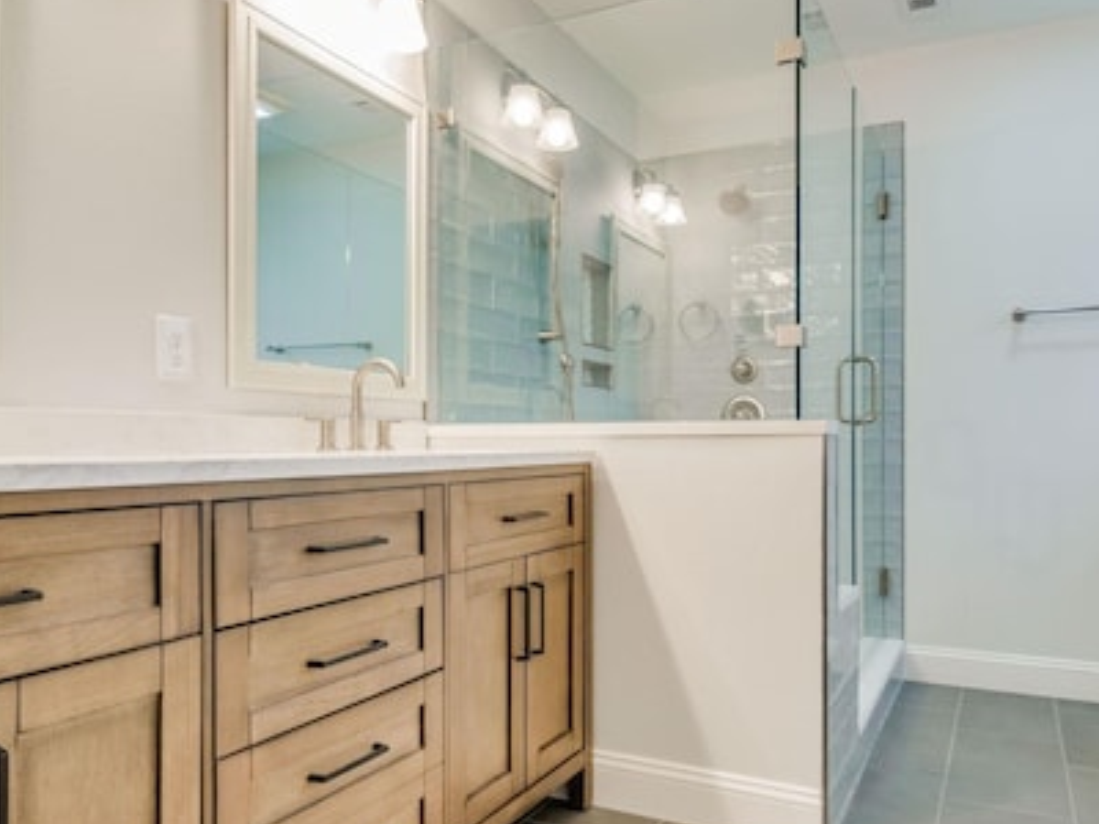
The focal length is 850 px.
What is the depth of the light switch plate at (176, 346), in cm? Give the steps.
Opposite edges: (173, 314), (173, 380)
Physical size ~ 12.6 cm
Size in pixels = 380 - 314 = 66 px
Distance from the camera = focal length * physical size / size in pixels = 850 * 12.6 / 66 = 162.3 cm
